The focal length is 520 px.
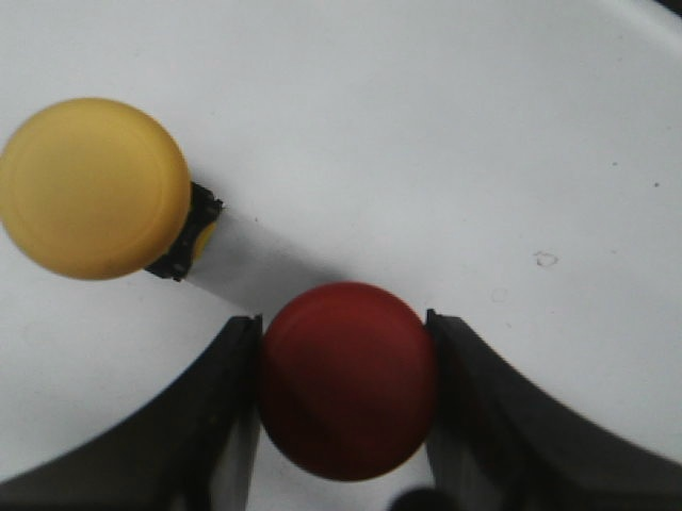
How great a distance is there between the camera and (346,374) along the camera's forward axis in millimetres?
100

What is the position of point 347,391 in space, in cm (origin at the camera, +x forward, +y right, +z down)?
(10.0, 0.1, 3.0)

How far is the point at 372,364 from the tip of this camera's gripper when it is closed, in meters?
0.018

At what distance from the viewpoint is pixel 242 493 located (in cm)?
9.6

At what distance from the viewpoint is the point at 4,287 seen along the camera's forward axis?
0.573 feet

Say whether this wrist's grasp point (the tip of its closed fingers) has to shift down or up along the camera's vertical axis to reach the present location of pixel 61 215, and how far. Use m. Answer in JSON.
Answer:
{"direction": "up", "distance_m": 0.037}

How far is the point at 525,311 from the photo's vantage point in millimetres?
202

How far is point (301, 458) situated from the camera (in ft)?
0.325

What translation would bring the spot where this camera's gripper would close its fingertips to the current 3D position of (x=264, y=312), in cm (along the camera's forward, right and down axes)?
(7.1, -2.7, -0.5)

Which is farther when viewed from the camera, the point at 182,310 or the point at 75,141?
the point at 182,310

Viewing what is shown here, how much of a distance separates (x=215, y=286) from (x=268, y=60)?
0.280 feet

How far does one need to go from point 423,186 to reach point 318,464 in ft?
0.405

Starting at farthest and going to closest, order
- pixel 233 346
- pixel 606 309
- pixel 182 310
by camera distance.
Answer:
1. pixel 606 309
2. pixel 182 310
3. pixel 233 346

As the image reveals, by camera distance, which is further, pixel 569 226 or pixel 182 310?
pixel 569 226

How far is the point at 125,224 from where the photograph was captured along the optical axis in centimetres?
11.0

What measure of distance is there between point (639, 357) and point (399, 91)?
0.459 feet

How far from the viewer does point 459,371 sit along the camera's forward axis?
9.1 centimetres

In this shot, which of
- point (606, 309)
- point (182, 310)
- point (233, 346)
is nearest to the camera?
point (233, 346)

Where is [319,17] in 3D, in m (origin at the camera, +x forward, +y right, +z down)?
(0.199, -0.009, -0.081)

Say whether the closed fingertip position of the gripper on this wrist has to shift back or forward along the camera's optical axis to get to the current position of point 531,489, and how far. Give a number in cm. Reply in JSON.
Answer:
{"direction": "back", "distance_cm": 5.6}

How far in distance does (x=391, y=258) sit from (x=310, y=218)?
0.110 feet

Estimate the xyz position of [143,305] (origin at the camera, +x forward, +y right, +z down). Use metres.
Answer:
(0.181, -0.068, 0.024)

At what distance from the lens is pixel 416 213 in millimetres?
198

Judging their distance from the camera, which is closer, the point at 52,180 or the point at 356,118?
the point at 52,180

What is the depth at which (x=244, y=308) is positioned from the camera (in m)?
0.187

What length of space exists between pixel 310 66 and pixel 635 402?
0.590ft

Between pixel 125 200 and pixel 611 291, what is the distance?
181 millimetres
